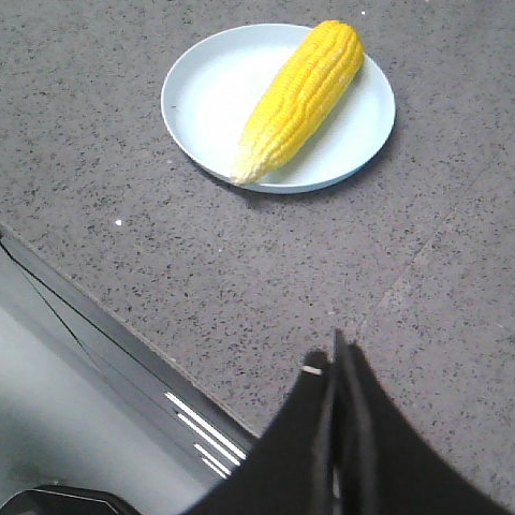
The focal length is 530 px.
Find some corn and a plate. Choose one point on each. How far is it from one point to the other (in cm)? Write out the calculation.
Corn: pixel (314, 77), depth ~ 40.5 cm
Plate: pixel (212, 90), depth ~ 44.6 cm
Offset across the image ~ 8.7 cm
Depth offset = 44.6 - 40.5 = 4.1 cm
Straight-line distance = sqrt(offset across the image**2 + depth offset**2) = sqrt(8.7**2 + 4.1**2) = 9.6 cm
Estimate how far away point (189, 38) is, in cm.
48.3
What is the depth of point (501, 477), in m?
0.300
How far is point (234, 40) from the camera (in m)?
0.474
